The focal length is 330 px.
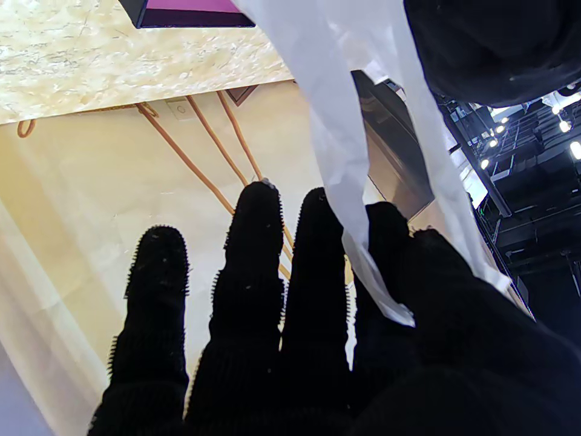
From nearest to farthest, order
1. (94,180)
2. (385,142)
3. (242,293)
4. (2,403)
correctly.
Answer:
1. (242,293)
2. (2,403)
3. (94,180)
4. (385,142)

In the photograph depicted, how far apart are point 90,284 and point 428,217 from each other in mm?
692

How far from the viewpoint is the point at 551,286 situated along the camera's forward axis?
2205 millimetres

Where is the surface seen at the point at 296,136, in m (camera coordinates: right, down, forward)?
(0.015, -0.174, 0.704)

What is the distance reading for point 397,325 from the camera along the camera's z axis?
9.5cm

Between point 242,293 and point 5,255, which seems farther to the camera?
point 5,255

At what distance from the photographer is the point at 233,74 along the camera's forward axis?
583mm

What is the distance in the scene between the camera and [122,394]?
3.59 inches

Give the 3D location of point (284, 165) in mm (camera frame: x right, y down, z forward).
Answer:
(-11, -105, 656)

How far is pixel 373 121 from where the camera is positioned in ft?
2.830

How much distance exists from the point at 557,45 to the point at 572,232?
3.062 m

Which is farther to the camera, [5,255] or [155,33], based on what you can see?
[155,33]

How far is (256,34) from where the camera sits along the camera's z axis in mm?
506

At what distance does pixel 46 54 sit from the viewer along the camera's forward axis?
0.338 metres

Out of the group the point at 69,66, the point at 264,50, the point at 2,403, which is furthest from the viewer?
the point at 264,50

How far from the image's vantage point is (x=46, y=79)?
14.55 inches

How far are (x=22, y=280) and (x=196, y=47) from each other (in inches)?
13.47

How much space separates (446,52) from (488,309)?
11.3 centimetres

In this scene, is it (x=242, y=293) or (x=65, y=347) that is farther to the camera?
(x=65, y=347)

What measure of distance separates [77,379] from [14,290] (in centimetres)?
10.5

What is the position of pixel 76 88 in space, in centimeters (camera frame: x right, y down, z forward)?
(-25.3, -15.5, 40.8)

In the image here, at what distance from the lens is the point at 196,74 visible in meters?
0.519
